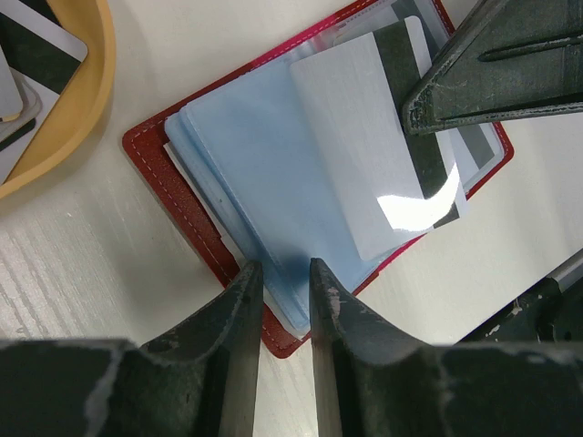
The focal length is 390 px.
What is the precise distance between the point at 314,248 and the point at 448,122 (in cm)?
7.3

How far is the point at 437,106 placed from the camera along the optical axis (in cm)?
15.5

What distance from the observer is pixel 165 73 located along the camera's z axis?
14.0cm

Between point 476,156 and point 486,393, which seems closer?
point 486,393

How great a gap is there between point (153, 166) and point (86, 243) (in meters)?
0.034

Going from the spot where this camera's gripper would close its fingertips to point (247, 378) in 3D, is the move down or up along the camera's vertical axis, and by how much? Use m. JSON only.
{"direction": "down", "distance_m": 0.021}

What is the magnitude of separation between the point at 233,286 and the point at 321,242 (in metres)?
0.052

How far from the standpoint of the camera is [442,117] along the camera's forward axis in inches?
6.15

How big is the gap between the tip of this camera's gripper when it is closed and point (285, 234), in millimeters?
13

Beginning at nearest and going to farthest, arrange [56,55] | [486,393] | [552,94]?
1. [486,393]
2. [56,55]
3. [552,94]

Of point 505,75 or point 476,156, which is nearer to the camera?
point 505,75

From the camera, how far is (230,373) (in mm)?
72

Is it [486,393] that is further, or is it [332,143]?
[332,143]

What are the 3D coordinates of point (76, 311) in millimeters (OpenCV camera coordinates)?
(-72, 31, 130)

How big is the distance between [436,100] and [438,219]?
5.1 cm

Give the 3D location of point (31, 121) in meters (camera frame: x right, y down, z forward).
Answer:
(-0.079, -0.029, 0.118)

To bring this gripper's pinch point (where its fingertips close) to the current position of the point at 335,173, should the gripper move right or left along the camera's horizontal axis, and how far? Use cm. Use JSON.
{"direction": "right", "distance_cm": 2.0}

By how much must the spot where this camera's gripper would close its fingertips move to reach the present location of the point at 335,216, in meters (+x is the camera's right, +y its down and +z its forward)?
(0.020, -0.020, 0.009)

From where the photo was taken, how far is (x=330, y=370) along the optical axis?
0.080 m

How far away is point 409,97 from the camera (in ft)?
0.520

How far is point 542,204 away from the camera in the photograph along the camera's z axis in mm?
221

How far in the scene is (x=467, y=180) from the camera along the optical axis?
0.637 feet

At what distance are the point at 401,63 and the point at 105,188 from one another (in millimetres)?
123

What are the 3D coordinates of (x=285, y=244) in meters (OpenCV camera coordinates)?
(-0.002, 0.010, 0.150)

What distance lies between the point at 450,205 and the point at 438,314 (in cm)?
5.5

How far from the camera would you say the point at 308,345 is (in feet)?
0.537

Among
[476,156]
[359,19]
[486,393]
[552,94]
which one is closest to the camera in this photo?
[486,393]
